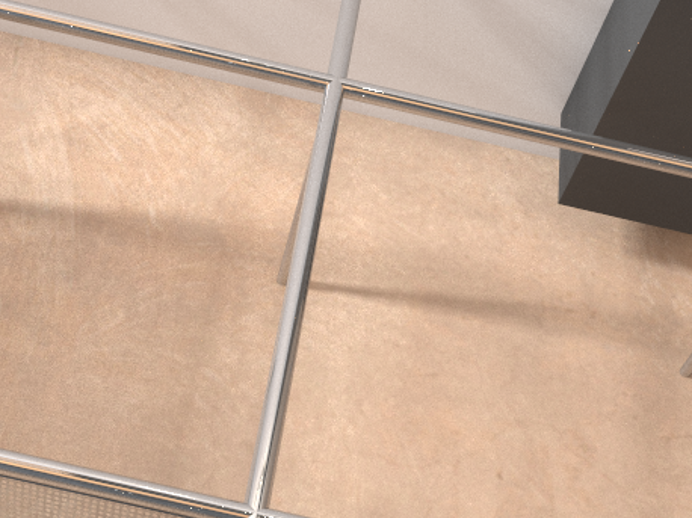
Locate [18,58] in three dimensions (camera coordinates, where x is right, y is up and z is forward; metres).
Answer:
(-0.49, 0.30, 1.98)

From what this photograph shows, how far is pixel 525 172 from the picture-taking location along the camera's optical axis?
6.71ft

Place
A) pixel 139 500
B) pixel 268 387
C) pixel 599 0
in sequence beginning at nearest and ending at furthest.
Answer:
pixel 139 500 → pixel 268 387 → pixel 599 0

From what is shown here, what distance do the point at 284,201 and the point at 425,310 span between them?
0.26 m

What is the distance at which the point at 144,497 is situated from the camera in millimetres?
1147

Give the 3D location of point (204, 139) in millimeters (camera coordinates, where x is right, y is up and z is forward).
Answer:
(-207, 174, 1955)

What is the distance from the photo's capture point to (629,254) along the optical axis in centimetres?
198

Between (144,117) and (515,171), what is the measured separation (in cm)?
56

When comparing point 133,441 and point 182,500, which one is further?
point 133,441

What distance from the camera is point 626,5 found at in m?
1.77

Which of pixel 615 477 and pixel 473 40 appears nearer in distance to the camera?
pixel 615 477

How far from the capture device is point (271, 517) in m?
1.16

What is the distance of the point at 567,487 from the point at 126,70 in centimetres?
89

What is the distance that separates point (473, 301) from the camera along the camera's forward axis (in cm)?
186

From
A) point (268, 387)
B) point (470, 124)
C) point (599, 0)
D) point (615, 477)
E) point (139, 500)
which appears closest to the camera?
point (139, 500)

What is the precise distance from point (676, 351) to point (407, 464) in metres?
0.45

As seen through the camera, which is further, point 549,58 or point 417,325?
point 549,58

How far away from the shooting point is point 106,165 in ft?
6.18

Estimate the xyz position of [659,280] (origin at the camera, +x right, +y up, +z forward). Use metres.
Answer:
(0.45, -0.03, 1.96)

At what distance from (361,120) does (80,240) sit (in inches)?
19.5

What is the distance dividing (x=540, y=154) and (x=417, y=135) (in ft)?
0.63

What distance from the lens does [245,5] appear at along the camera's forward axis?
6.32ft

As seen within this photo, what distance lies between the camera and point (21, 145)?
1.88 metres
